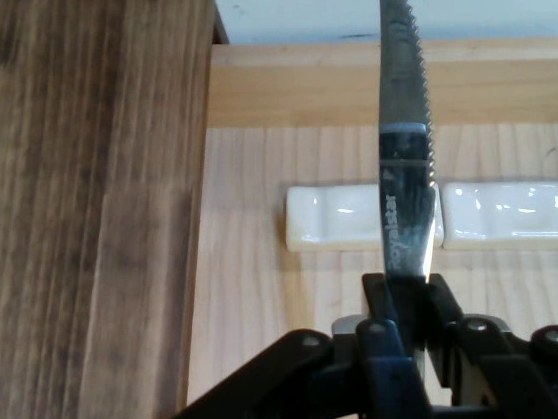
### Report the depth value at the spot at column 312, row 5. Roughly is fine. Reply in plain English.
510 mm from the camera.

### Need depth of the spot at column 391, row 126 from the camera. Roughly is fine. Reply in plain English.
Approximately 168 mm.

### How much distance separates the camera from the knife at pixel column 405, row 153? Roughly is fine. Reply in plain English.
Roughly 168 mm.

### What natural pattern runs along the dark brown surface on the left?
Grain

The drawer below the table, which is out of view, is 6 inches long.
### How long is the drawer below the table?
6 inches

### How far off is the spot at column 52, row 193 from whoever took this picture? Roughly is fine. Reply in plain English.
Looks like 338 mm.

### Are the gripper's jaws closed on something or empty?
They are closed on a knife.

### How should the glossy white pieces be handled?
Pick them up gently and avoid knocking them, as they look smooth and breakable.

